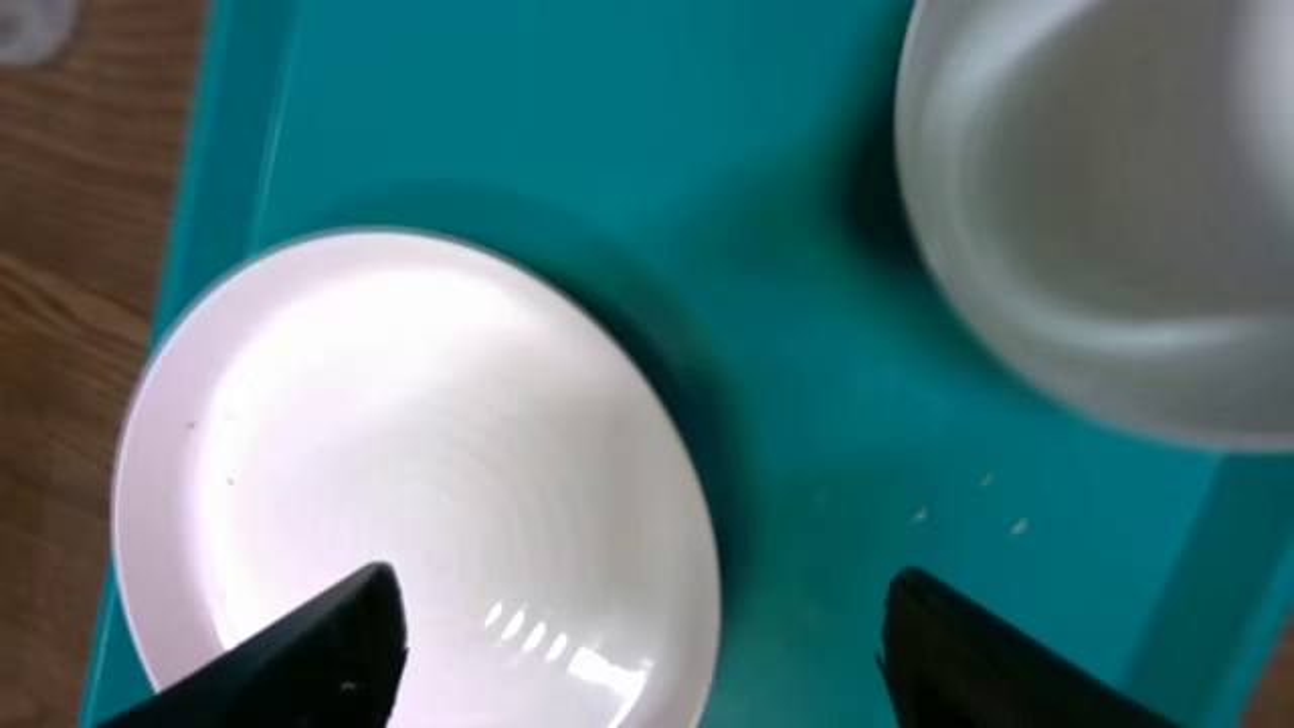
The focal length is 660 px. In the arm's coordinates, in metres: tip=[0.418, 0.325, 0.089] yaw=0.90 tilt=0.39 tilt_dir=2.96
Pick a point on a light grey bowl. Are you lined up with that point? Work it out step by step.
Light grey bowl: at (1094, 203)
Spot straight below the gripper: (696, 474)
Gap right in the image ≈ 0.095 m
Gap up in the image ≈ 0.069 m
Image right, in the arm's axes = (cos(yaw), sin(yaw)) = (cos(0.90), sin(0.90)) = (0.622, 0.783)
Image up, in the arm's axes = (-sin(yaw), cos(yaw)) = (-0.783, 0.622)
Move = gap right × image right + gap up × image up = 0.095 × (0.622, 0.783) + 0.069 × (-0.783, 0.622) = (0.005, 0.117) m
Goal = tip + move = (0.418, 0.325) + (0.005, 0.117) = (0.423, 0.442) m
Distance to move = √(0.005² + 0.117²) = 0.117 m
Lined up (within 0.02 m)? 0.117 ≥ 0.02, so no
